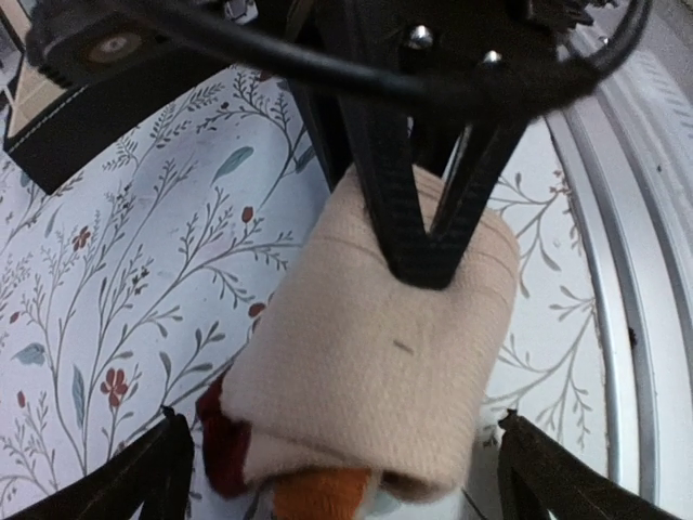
Are my finger tips less than 0.8 in off from the roll at pixel (368,368)? Reply YES or NO.
=> NO.
